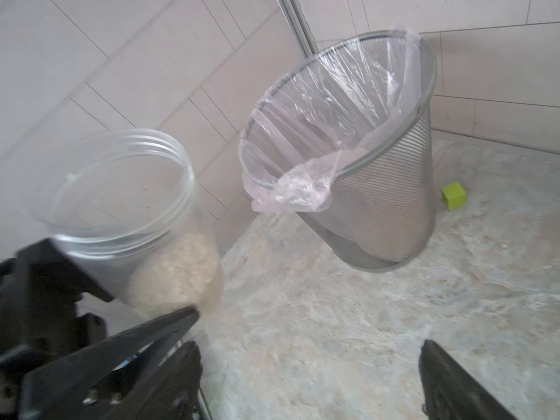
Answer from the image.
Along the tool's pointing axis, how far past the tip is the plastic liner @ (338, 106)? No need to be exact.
0.39m
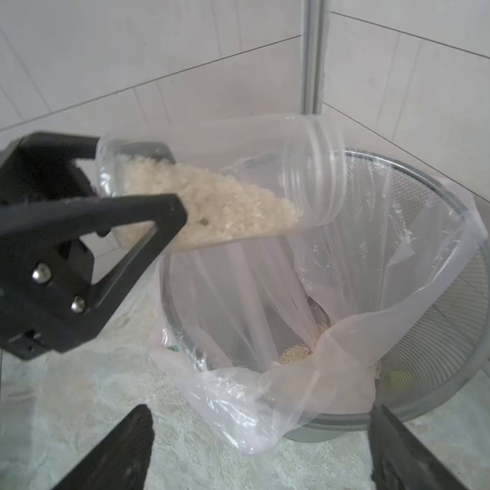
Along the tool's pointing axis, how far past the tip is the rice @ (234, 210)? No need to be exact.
0.08m
